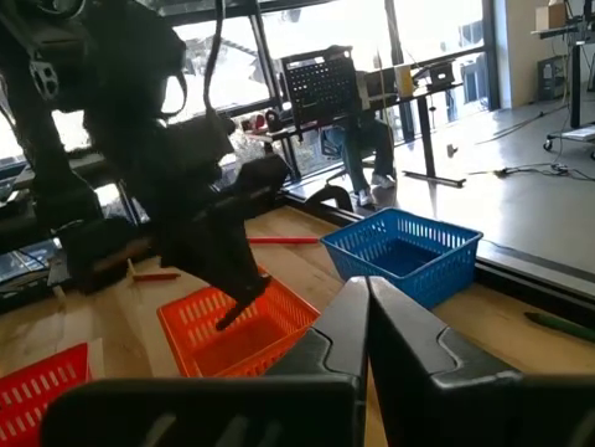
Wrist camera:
Query: What is the separation between the fingertips and the orange bin located at column 202, row 355?
Result: 34.6cm.
